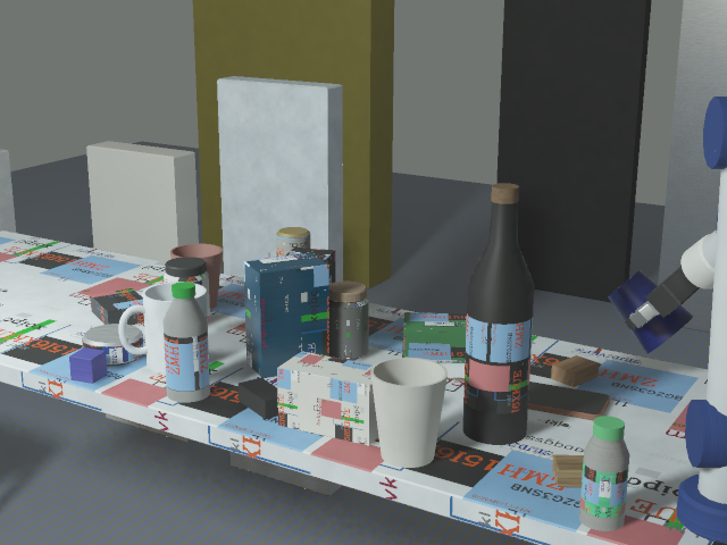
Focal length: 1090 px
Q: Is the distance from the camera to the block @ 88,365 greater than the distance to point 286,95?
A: no
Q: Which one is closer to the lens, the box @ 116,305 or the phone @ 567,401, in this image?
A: phone
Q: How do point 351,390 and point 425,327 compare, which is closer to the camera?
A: point 351,390
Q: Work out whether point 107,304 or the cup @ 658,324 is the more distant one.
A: point 107,304
